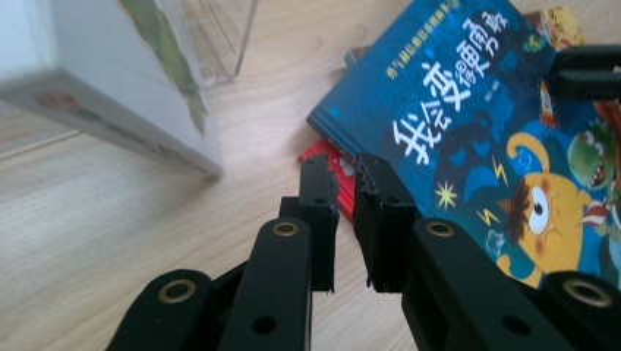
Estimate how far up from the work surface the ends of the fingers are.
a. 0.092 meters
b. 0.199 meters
a
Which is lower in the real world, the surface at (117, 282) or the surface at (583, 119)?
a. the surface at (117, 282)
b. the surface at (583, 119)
a
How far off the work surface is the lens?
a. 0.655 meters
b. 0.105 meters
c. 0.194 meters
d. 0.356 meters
c
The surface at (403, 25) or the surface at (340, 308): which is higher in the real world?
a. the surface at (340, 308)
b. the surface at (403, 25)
b
